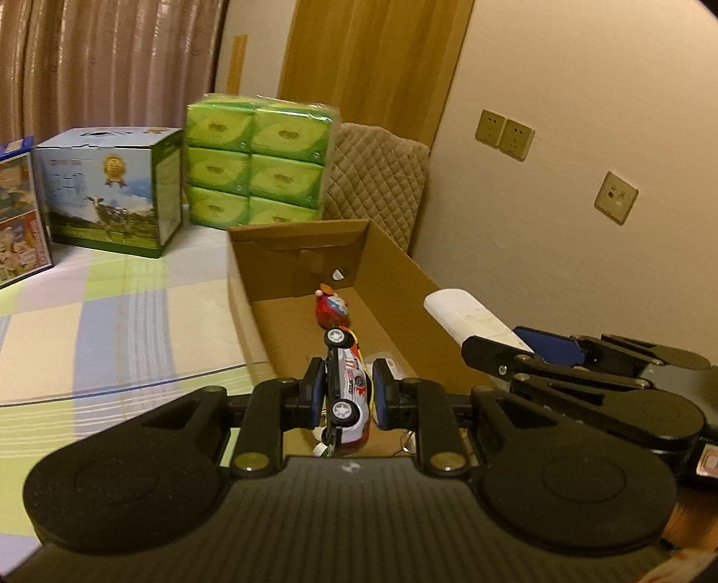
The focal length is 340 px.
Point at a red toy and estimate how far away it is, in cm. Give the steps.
Pixel: (331, 309)
Opposite edges: (315, 307), (346, 305)
Apparent span = √((346 - 315)² + (307 - 305)²) = 31 px
Real span ≈ 4.3 cm
Distance from the camera = focal length · real span / apparent span = 340 · 4.3 / 31 = 47.2 cm
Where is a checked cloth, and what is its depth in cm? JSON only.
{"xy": [113, 323], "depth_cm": 38.3}
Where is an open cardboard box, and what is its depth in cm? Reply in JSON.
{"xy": [386, 263], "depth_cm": 46.7}
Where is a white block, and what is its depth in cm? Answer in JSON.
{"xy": [466, 318], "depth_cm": 20.3}
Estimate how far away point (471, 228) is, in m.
0.89
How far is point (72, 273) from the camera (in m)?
0.43
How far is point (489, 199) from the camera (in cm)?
81.7
